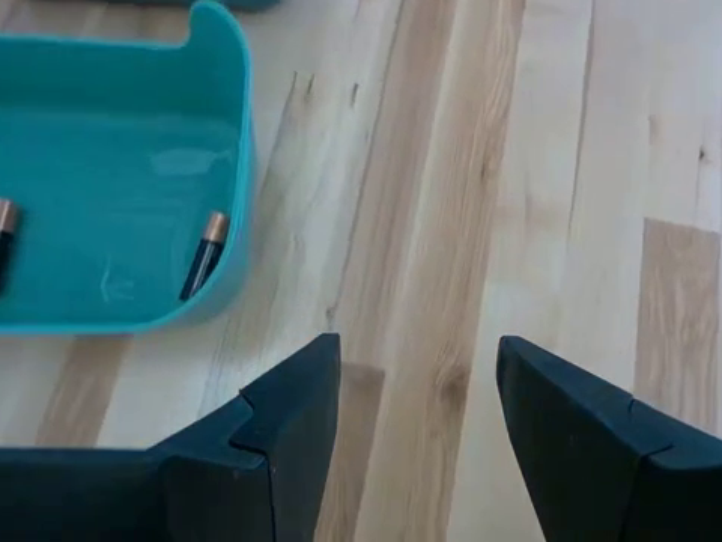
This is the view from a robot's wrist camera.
depth reading for the spot at (638, 282) (centimeters) = 26.6
the spot at (634, 366) camera distance (centimeters) = 25.4
depth to the spot at (618, 53) (centimeters) = 30.4
distance camera to the spot at (432, 410) (centimeters) = 24.5
dist the spot at (432, 410) to the spot at (292, 79) (centimeters) = 20.5
est. distance the spot at (618, 53) to the spot at (634, 366) (centimeters) = 19.7
camera depth of the spot at (346, 66) (centimeters) = 29.5
